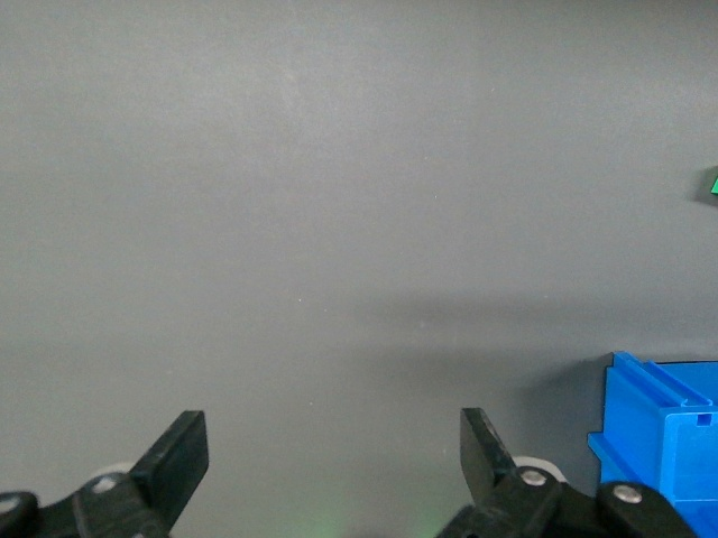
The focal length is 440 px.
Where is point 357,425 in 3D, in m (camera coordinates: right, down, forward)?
(-0.007, 0.203, 0.581)

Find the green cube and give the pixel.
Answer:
(715, 186)

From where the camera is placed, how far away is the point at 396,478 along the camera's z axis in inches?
23.43

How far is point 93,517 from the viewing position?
0.09 meters

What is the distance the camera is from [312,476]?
0.60 m

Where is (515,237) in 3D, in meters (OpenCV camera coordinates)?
(0.185, -0.045, 0.525)

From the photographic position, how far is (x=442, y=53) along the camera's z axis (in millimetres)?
487

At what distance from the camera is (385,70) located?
0.49 m

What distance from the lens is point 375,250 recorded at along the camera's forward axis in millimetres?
534

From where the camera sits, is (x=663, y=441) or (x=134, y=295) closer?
(x=663, y=441)

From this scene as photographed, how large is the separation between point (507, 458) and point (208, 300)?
497 mm

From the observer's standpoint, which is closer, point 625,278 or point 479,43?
point 479,43

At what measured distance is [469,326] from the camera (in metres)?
0.55

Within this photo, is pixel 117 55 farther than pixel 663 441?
Yes

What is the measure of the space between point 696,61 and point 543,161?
0.19 meters

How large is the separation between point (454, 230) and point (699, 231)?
0.964ft

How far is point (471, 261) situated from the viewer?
53.3cm

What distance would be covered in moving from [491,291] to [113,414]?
1.742 ft
